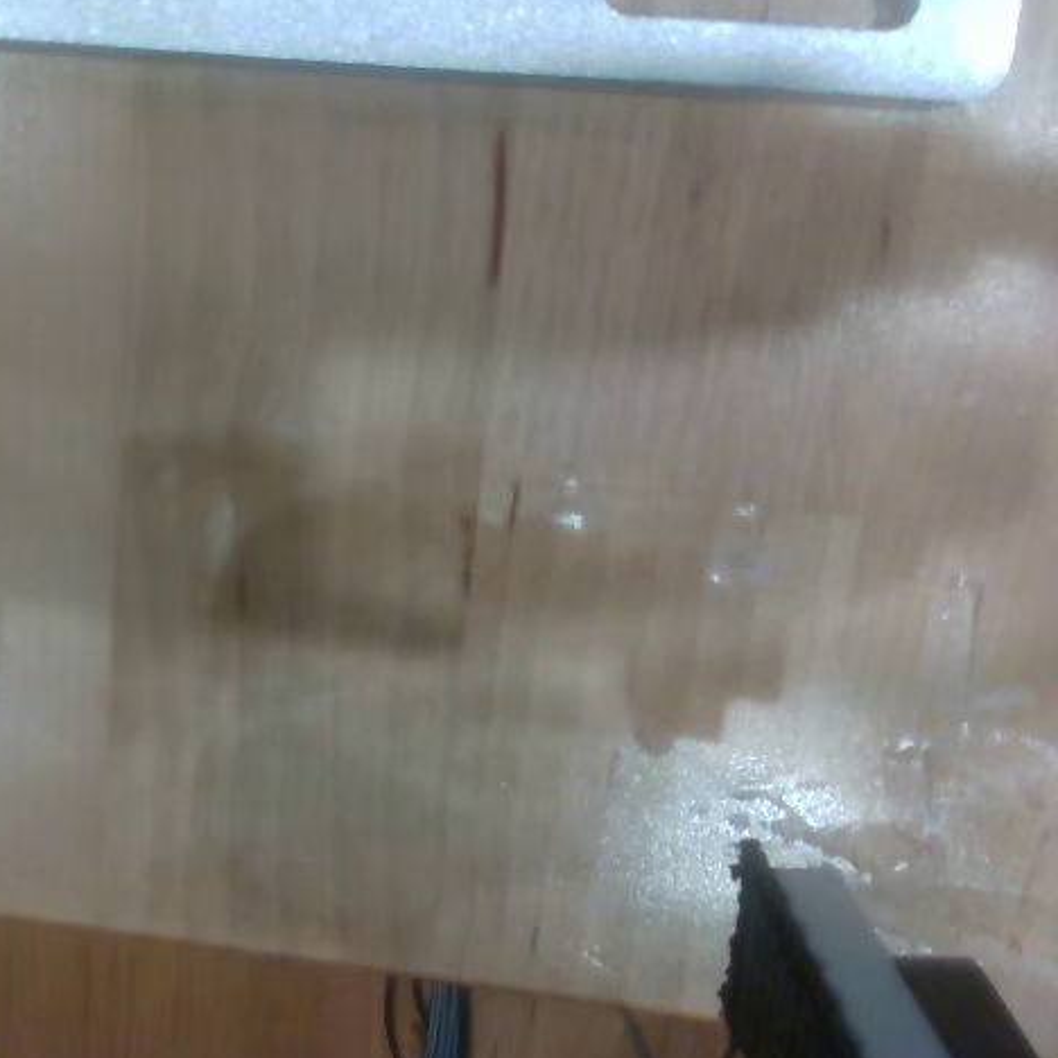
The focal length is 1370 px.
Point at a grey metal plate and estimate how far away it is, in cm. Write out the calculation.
Position in the image: (482, 30)
Endpoints: (7, 42), (1013, 42)
Size in the image = 1013 − 7 = 1006 px
Real size ≈ 10.3 cm
Distance = focal length × real size ÷ size in the image = 1370 × 10.3 ÷ 1006 = 14.0 cm
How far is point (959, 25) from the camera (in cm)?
13.5
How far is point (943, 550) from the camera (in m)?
0.15
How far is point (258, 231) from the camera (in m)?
0.15
